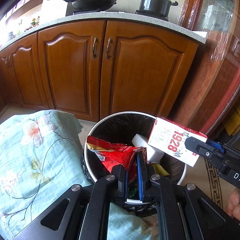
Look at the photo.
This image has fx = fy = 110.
Input: In this picture, how far from the camera is the spot at pixel (46, 79)?
A: 38.0 cm
B: 67.8 cm
C: 121.0 cm
D: 215.8 cm
Output: B
Input: In this picture, how far from the camera is the black liner at (112, 118)?
A: 186.7 cm
B: 98.7 cm
C: 52.2 cm
D: 27.6 cm
Output: D
Input: In this picture, how far from the camera is the crumpled red snack wrapper at (116, 155)?
A: 7.7 cm
B: 11.5 cm
Output: B
Input: In this picture, how far from the camera is the spot at pixel (199, 175)?
A: 68.2 cm
B: 38.2 cm
C: 21.4 cm
Output: A
Input: In this picture, how far from the camera is the spot at pixel (196, 112)?
A: 49.4 cm
B: 76.5 cm
C: 118.6 cm
D: 31.8 cm
Output: A
Input: In this picture, how far from the camera is the spot at pixel (132, 59)?
A: 52.8 cm
B: 22.7 cm
C: 80.7 cm
D: 34.6 cm
Output: A
Input: camera to the spot at pixel (198, 56) distance pls
A: 46.8 cm
B: 194.6 cm
C: 95.4 cm
Output: A
